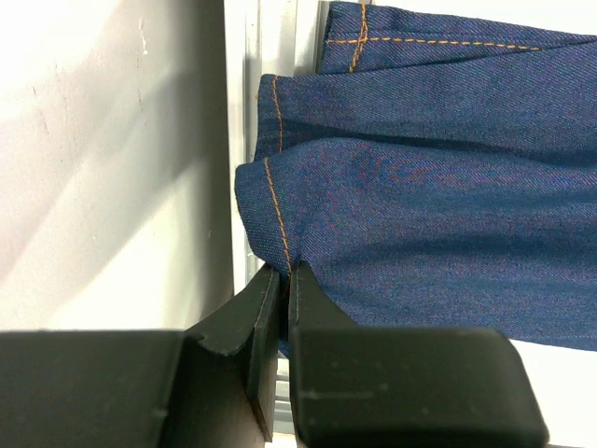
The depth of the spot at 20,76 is 13cm.
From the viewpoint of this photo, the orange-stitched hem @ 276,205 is 14cm away.
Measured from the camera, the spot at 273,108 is 15cm away.
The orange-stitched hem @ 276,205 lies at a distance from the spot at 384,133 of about 6cm.
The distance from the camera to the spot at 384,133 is 16cm.
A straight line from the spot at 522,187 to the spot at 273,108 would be 11cm long.
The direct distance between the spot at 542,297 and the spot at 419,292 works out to 6cm.
